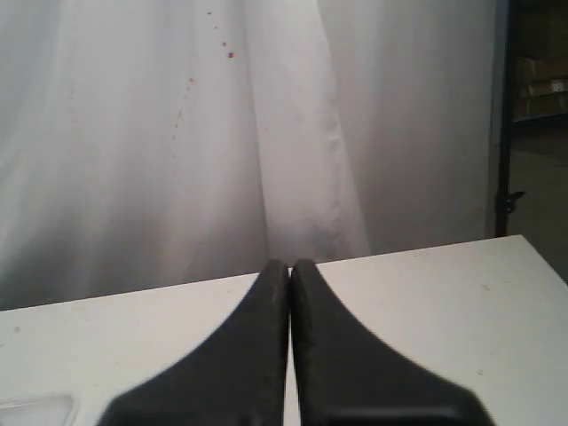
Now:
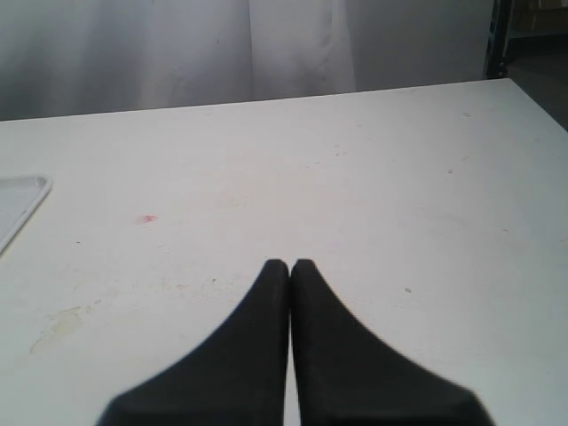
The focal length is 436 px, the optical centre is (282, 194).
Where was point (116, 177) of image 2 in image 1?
hidden
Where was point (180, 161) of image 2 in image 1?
hidden
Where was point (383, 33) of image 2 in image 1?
[394, 192]
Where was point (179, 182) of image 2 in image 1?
hidden
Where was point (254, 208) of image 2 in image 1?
out of view
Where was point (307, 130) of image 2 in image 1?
hidden
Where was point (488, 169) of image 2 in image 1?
[525, 374]
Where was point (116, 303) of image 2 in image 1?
out of view
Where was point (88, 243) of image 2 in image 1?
out of view
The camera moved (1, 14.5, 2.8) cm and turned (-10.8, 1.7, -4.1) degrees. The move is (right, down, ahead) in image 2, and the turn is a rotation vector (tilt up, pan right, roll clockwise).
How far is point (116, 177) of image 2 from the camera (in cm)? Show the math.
Same point in image 1: hidden, so can't triangulate
Depth by eye ≈ 54.0 cm
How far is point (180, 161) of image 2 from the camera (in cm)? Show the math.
Same point in image 1: hidden, so can't triangulate
Depth by eye ≈ 55.8 cm
